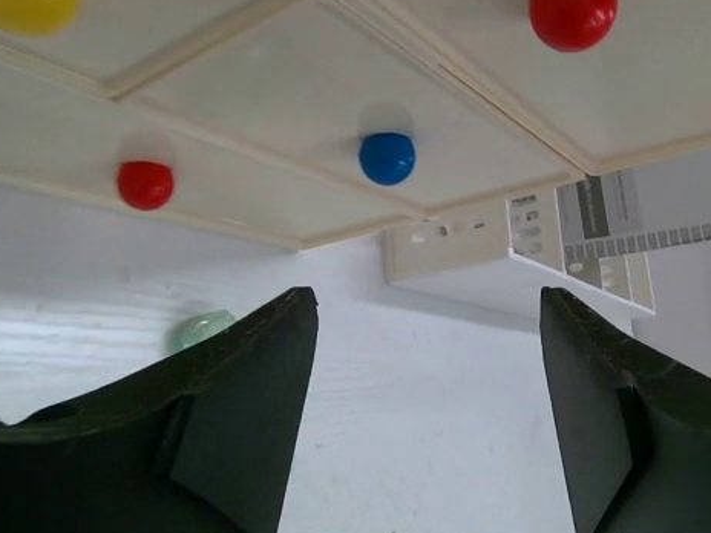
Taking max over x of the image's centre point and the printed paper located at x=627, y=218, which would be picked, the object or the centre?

The object

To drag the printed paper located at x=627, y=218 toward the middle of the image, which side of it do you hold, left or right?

Left

